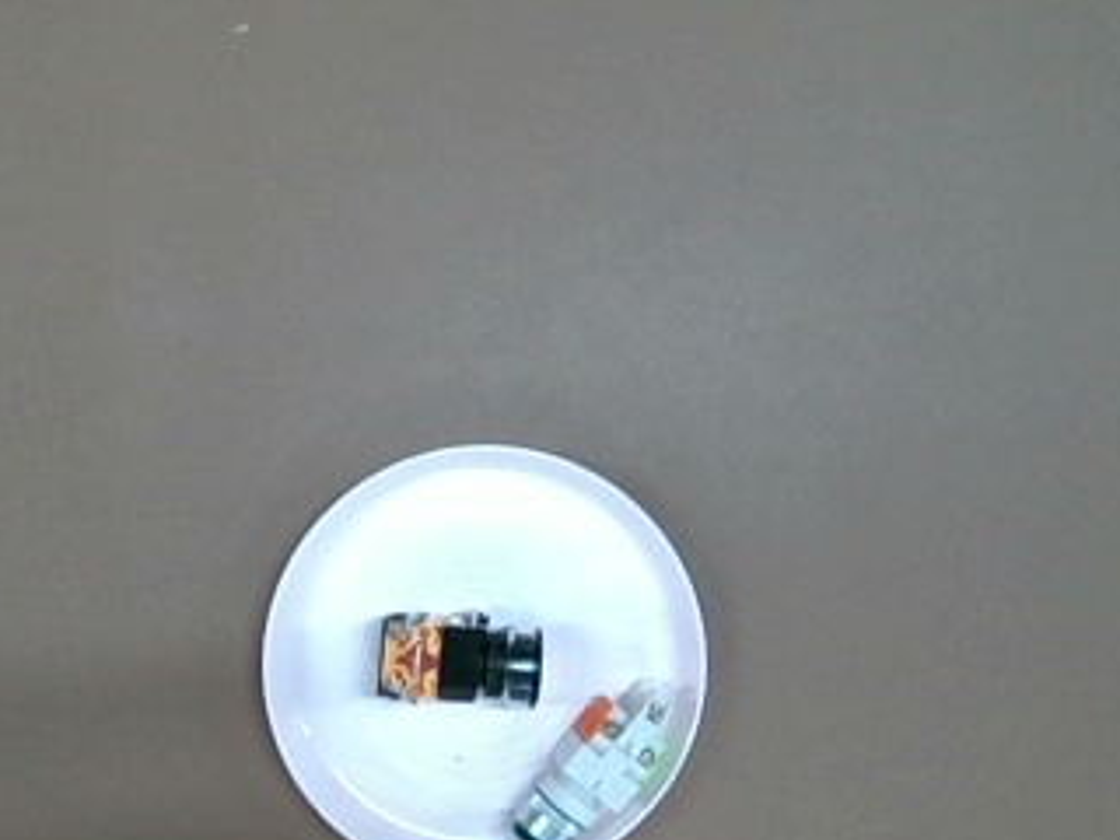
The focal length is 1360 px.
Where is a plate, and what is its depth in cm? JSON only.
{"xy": [512, 533], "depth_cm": 57.1}
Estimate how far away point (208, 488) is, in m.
0.578
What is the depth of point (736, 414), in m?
0.571
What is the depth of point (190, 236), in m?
0.570
